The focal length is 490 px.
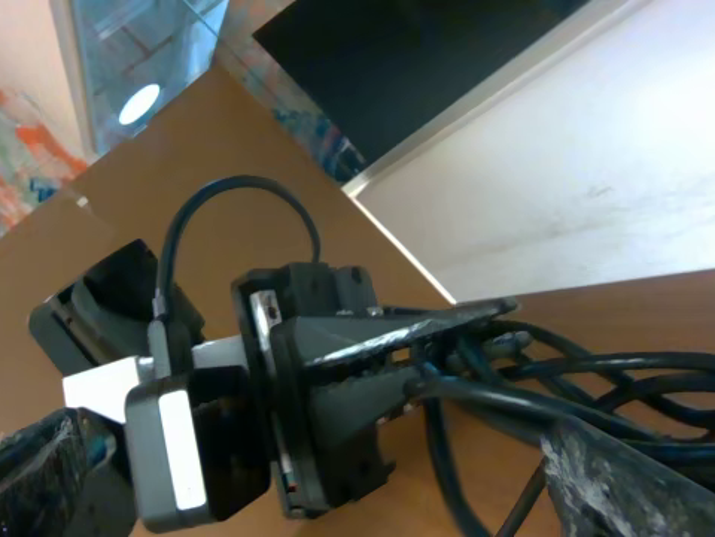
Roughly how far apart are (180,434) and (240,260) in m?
0.858

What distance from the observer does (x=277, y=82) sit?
3.562 ft

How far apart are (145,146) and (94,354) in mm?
784

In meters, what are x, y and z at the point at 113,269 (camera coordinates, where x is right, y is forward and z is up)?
(-0.118, 0.225, 0.000)

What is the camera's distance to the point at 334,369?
0.181m

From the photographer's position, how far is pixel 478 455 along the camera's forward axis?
75.6 centimetres

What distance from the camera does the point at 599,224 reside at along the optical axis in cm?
75.5

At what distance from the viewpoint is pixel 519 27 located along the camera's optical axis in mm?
697

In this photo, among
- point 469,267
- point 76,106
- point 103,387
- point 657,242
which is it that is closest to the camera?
point 103,387

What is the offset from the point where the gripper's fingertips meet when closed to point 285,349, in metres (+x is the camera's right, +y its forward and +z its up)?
(-0.020, 0.088, 0.004)

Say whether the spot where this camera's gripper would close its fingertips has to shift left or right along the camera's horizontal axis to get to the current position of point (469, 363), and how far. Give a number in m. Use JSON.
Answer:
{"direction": "right", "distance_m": 0.044}

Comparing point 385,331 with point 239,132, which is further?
point 239,132

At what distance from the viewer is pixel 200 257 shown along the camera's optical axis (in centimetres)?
92.6

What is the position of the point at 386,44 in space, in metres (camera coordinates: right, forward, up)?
(0.051, 0.877, 0.406)

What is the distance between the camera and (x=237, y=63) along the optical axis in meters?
1.100

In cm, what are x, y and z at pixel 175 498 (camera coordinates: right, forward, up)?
(-4.8, 12.4, -6.1)

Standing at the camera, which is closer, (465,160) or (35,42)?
(465,160)

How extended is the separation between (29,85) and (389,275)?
207.2 cm

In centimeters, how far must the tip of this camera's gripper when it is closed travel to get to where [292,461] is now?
9.8

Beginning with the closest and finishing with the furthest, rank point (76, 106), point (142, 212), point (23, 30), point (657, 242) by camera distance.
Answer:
point (657, 242) → point (142, 212) → point (23, 30) → point (76, 106)

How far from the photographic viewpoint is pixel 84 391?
0.492ft

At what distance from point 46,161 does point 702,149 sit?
276.0 cm

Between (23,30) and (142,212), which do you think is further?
(23,30)

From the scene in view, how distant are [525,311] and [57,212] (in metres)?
0.886

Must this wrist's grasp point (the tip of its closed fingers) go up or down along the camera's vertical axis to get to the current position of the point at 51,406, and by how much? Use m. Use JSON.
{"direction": "down", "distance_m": 0.197}

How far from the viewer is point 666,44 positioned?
0.523m

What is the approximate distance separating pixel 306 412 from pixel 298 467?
0.071ft
